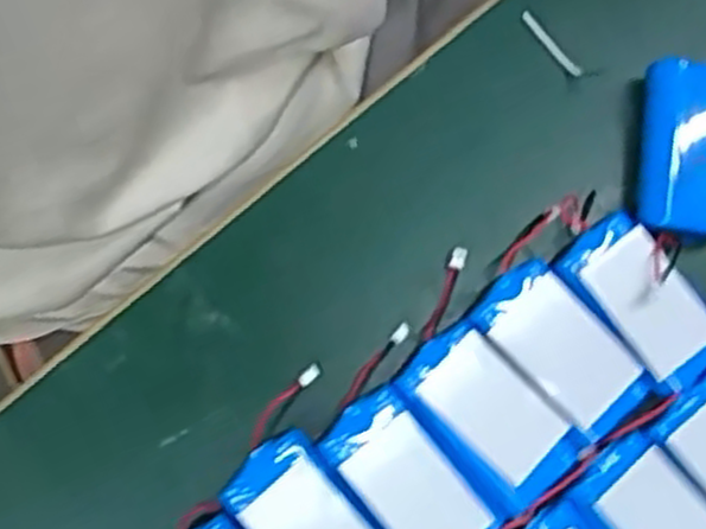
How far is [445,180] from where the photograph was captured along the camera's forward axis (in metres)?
0.36

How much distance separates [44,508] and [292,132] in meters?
0.23

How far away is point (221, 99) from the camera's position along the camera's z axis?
46.3cm

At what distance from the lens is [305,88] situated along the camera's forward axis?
486 millimetres

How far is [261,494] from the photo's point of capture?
328 millimetres

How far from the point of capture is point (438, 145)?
36.6 centimetres

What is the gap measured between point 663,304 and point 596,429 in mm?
53

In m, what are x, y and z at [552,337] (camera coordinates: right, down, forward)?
(0.074, 0.027, 0.339)

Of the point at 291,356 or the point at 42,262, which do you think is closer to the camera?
the point at 291,356

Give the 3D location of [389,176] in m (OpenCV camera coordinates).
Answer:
(0.014, -0.035, 0.363)

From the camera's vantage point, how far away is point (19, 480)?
0.34m

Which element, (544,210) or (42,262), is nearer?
(544,210)

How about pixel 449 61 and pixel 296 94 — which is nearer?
pixel 449 61

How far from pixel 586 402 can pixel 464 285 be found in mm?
64

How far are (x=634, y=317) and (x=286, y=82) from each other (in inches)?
9.03

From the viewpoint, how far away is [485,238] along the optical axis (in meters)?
0.36

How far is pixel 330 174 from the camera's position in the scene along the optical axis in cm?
36.3

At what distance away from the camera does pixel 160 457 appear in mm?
344

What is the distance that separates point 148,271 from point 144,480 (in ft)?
0.59

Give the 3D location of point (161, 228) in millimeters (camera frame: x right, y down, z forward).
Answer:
(-99, -19, 483)

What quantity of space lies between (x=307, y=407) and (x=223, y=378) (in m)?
0.03
